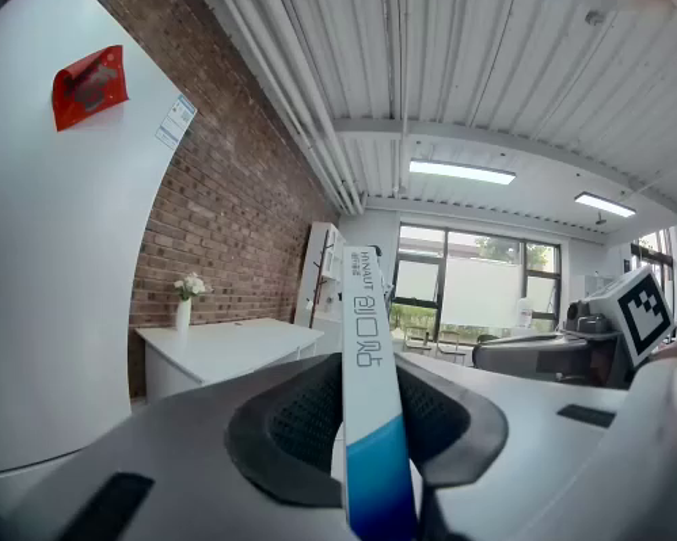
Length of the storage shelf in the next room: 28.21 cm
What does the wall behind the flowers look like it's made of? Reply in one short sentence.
It looks like it's made of brick.
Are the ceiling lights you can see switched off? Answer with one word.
No
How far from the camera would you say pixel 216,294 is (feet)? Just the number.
4.4
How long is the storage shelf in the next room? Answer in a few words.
28.21 cm
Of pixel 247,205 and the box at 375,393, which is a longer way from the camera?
pixel 247,205
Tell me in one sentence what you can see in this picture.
My gripper is holding a slim white and blue box in a bright room with furniture, large windows and a corrugated ceiling.
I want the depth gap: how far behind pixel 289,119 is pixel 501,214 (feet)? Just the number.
4.8
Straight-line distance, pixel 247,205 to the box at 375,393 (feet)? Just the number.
5.4
